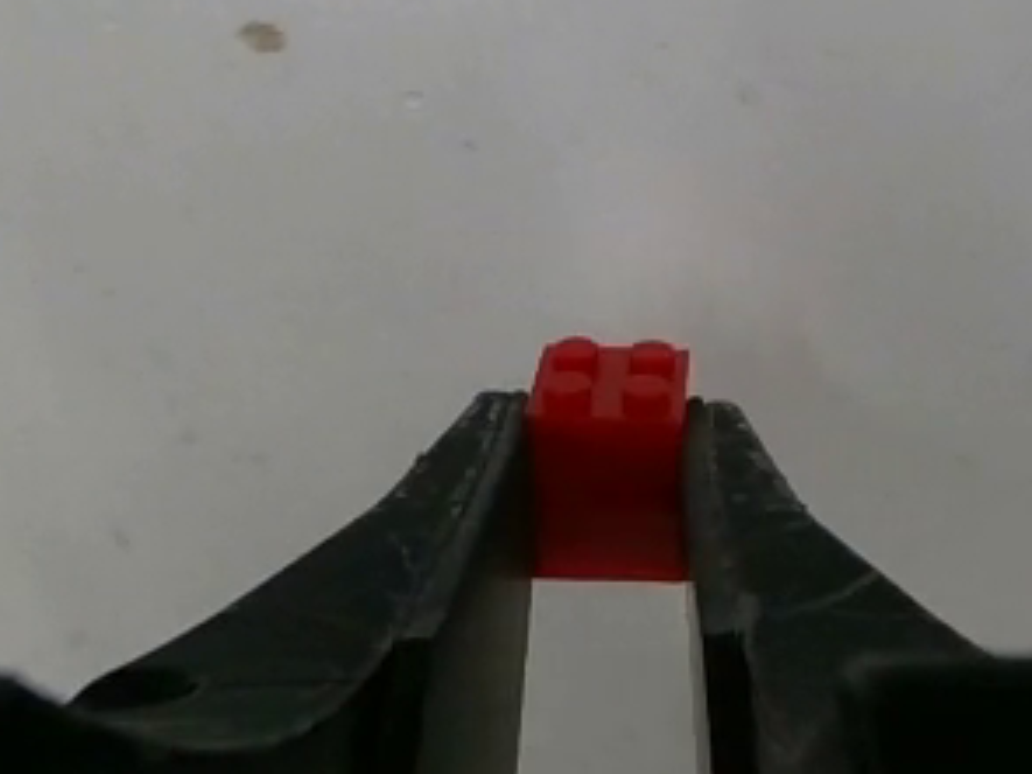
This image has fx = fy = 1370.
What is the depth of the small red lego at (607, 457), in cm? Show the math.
Physical span ~ 2.4 cm
Endpoints: (605, 579), (609, 348)
Apparent span = sqrt((609 - 605)**2 + (579 - 348)**2) = 231 px
Depth = focal length * physical span / apparent span = 1370 * 2.4 / 231 = 14.2 cm
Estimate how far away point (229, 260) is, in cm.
18.4
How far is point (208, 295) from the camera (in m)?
0.19
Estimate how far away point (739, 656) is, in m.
0.08
